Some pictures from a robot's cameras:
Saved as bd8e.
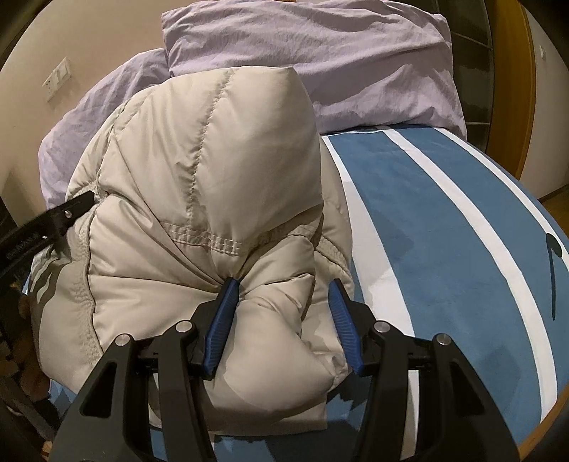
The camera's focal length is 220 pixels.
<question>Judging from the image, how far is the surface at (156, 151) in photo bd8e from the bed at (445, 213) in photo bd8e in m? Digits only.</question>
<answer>0.244</answer>
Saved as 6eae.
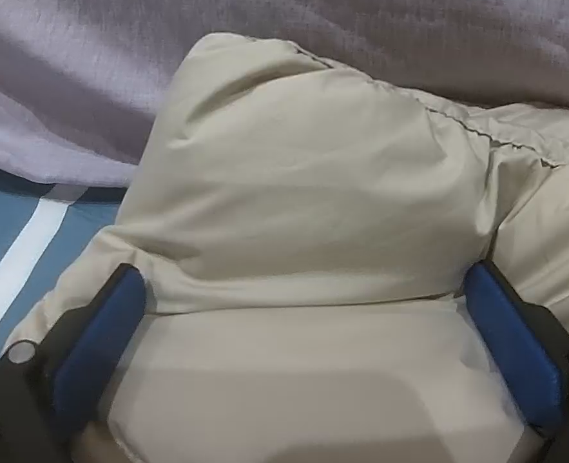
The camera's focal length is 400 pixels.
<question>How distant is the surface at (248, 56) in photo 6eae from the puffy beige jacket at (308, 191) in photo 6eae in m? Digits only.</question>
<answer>0.039</answer>
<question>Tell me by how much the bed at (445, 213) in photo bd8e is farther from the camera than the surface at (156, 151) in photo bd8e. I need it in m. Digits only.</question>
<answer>0.074</answer>
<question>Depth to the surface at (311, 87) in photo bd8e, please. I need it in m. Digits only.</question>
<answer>0.303</answer>
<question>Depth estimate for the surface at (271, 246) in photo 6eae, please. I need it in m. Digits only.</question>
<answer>0.106</answer>
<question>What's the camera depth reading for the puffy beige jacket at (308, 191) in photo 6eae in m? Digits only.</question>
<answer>0.098</answer>
